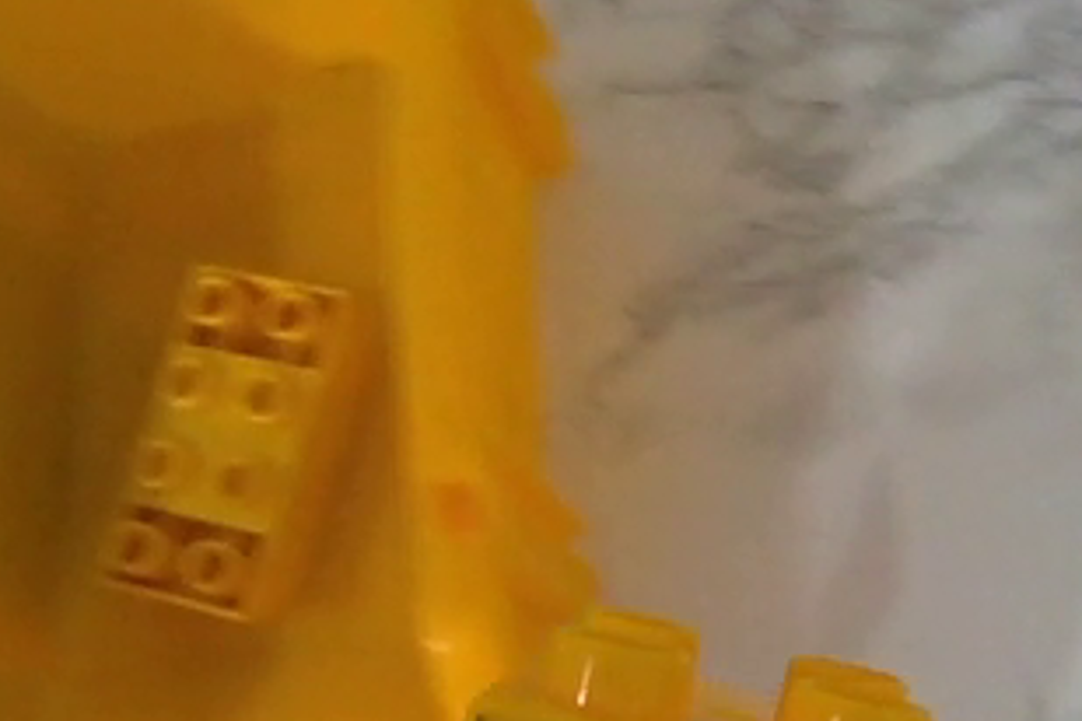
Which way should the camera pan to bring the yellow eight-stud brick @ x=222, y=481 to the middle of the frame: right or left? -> left
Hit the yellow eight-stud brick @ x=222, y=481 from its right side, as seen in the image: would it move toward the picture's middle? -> no
